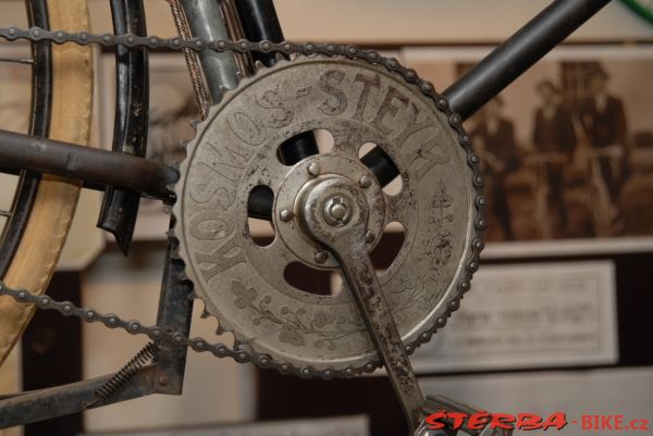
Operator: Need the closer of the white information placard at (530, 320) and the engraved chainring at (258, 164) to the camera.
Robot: The engraved chainring is closest.
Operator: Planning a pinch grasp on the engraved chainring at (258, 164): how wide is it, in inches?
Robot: The engraved chainring at (258, 164): about 8.6 inches.
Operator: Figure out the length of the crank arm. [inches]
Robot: I'd put the crank arm at 7.0 inches.
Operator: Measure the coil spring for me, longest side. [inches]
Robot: Around 2.6 inches long.
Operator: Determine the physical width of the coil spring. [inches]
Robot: Just about 0.4 inches.
